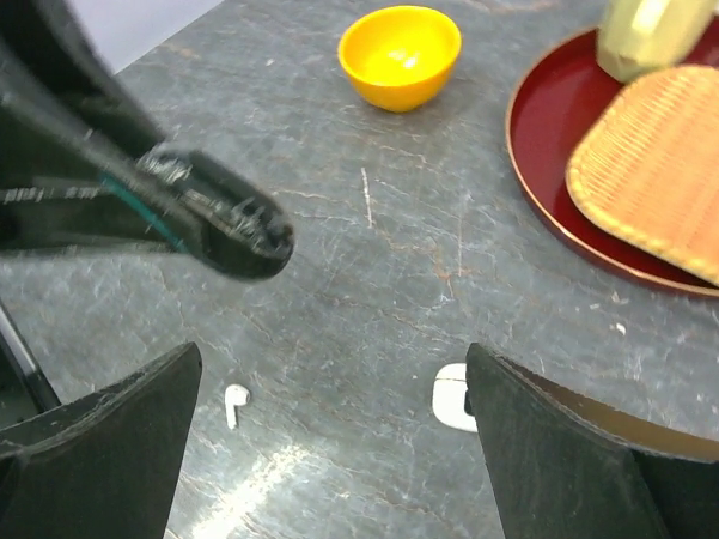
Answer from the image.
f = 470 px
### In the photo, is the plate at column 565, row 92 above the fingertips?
yes

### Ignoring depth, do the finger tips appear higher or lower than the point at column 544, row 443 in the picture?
higher

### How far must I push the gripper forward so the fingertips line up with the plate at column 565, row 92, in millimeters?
348

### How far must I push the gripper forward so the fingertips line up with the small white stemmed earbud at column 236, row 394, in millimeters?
87

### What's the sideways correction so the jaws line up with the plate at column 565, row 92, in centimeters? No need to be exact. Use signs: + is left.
-22

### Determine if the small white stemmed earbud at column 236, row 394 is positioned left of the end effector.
yes

